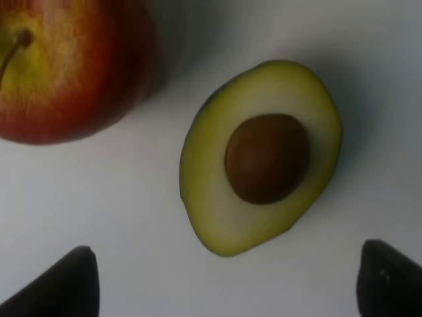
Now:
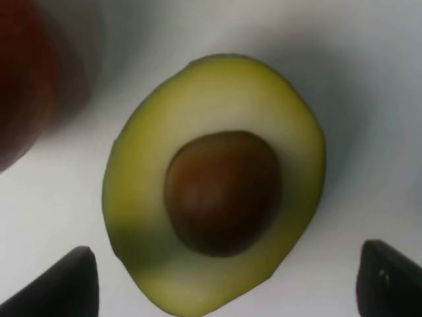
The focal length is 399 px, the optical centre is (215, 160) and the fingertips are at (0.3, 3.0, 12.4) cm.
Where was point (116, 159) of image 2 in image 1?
[197, 126]
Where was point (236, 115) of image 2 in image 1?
[285, 104]
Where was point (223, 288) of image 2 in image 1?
[253, 233]
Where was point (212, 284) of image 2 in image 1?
[246, 228]
